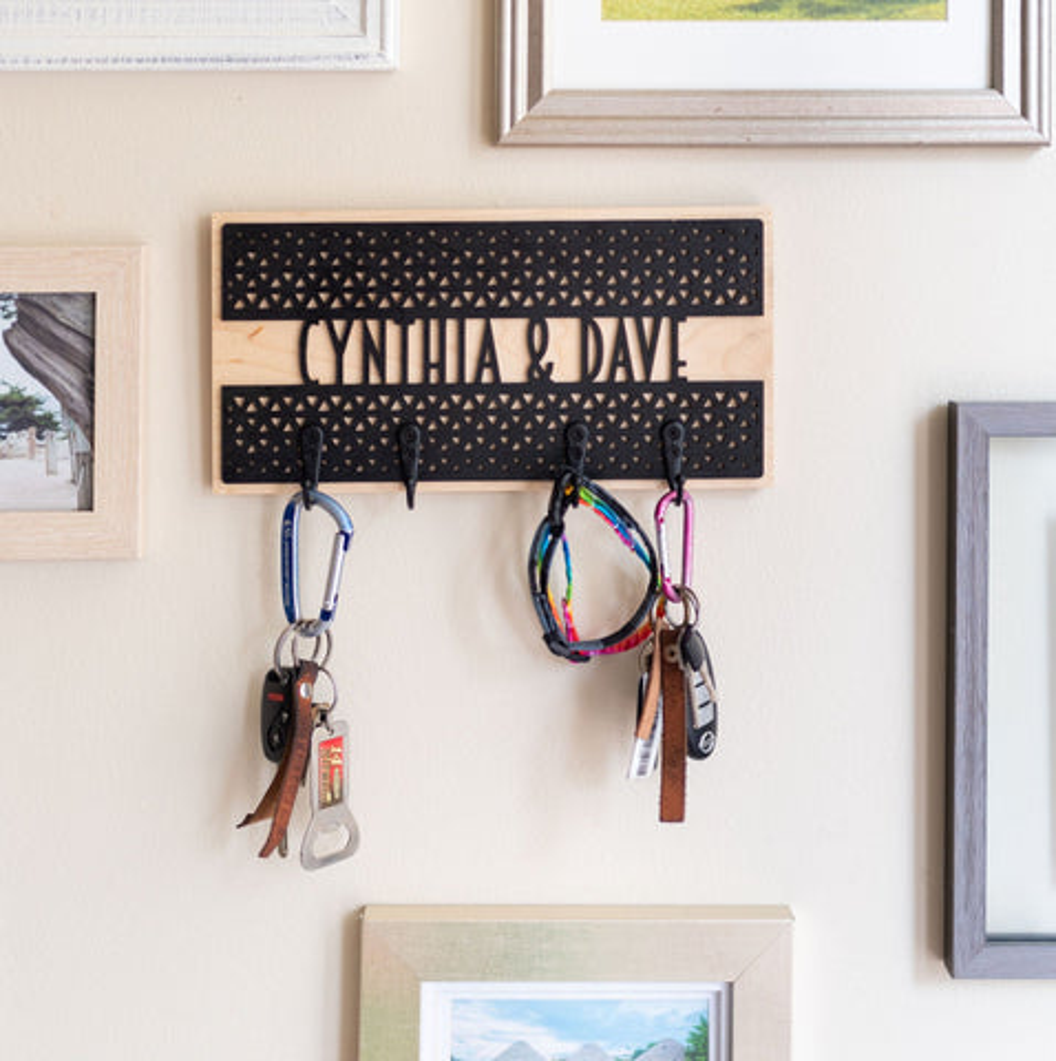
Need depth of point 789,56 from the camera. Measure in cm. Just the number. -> 101.3
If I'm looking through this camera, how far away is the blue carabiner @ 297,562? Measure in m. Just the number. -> 1.019
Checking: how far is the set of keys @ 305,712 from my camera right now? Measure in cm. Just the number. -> 100.0
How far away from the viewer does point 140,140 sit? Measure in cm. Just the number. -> 102.7
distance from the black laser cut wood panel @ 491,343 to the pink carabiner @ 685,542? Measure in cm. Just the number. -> 15.3
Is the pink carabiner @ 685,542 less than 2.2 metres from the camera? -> yes
